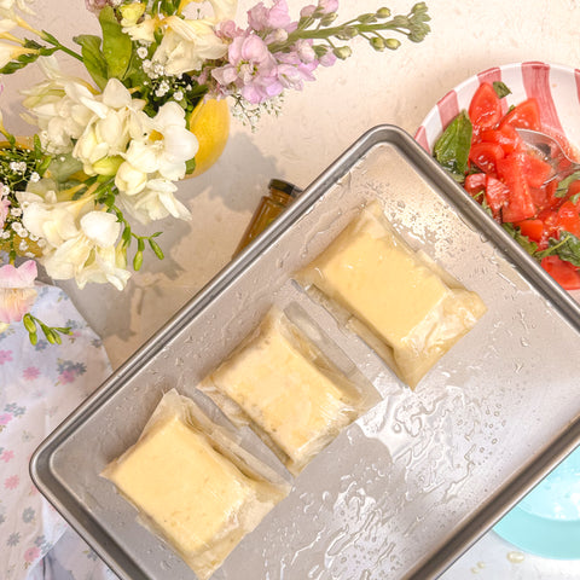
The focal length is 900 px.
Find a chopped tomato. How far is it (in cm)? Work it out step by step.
Location: (516, 189)
Endpoints: (509, 155), (521, 220)
Size in pixels = √((521 - 509)² + (220 - 155)²) = 66 px
Actual size ≈ 4.7 cm
Depth = focal length × actual size / size in pixels = 900 × 4.7 / 66 = 64.1 cm
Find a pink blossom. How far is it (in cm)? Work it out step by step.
Location: (250, 69)
Endpoints: (233, 39), (266, 99)
Size in pixels = √((266 - 233)² + (99 - 39)²) = 68 px
Actual size ≈ 3.5 cm
Depth = focal length × actual size / size in pixels = 900 × 3.5 / 68 = 46.3 cm
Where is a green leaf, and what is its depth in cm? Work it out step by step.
Location: (115, 44)
Endpoints: (106, 6), (121, 79)
Size in pixels = √((121 - 106)² + (79 - 6)²) = 75 px
Actual size ≈ 3.9 cm
Depth = focal length × actual size / size in pixels = 900 × 3.9 / 75 = 46.8 cm
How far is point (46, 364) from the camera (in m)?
0.665
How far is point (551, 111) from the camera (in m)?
0.665
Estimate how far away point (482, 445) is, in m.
0.583
